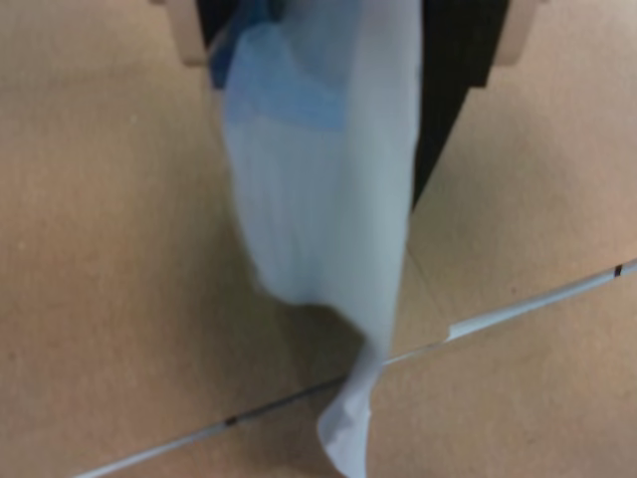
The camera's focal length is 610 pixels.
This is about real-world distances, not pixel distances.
(1) Checking: how far is the point at 191,453 from the point at 155,270?
Solution: 0.031 metres
(2) How far does the point at 10,111 lie from the point of view of this shot?
Solution: 0.116 metres
(3) depth of the point at 484,187
Solution: 0.133 metres
(4) The point at 191,453: more than 0.04 metres from the lens or not? (Y/N)
Solution: Y
(5) Camera distance of the point at 211,343?
Solution: 0.102 metres
(6) From where this photo was taken, how far away is the point at 57,463?
Solution: 0.088 metres
(7) Can you tell how far the point at 34,326 is from the camera?
Solution: 0.097 metres
